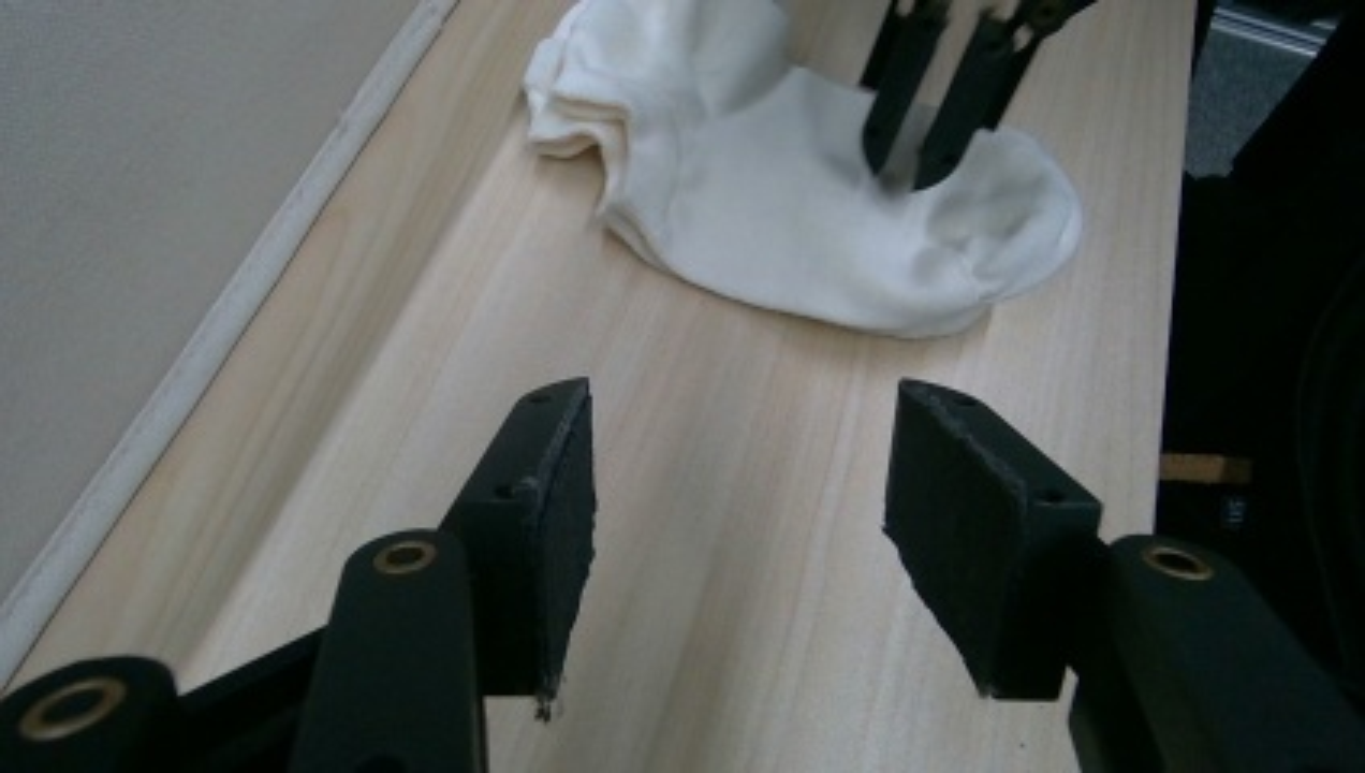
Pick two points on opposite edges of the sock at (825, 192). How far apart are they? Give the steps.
Physical size ≈ 16.5 cm
Endpoints: (541, 39), (1014, 294)
Apparent size = √((1014 − 541)² + (294 − 39)²) = 537 px
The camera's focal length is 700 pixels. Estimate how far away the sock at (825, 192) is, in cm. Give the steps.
Distance from the camera = focal length × physical size ÷ apparent size = 700 × 16.5 ÷ 537 = 21.5 cm
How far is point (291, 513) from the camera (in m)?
0.17
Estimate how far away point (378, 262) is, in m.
0.20
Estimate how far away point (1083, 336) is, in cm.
19.9
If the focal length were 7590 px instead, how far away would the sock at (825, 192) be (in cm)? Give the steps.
Distance from the camera = focal length × physical size ÷ apparent size = 7590 × 16.5 ÷ 537 = 233.2 cm
